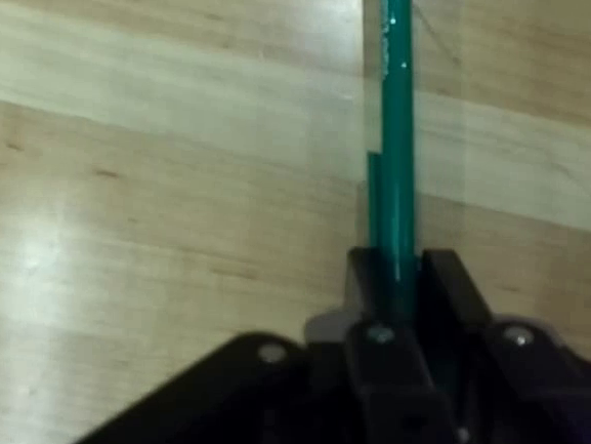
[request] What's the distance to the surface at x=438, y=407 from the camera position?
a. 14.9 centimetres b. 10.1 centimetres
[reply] b. 10.1 centimetres
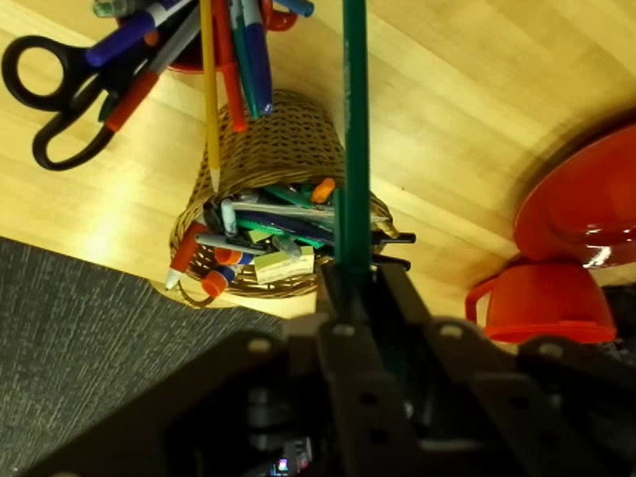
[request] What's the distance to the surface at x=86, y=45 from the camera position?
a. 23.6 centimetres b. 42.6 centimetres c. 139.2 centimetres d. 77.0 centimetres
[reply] b. 42.6 centimetres
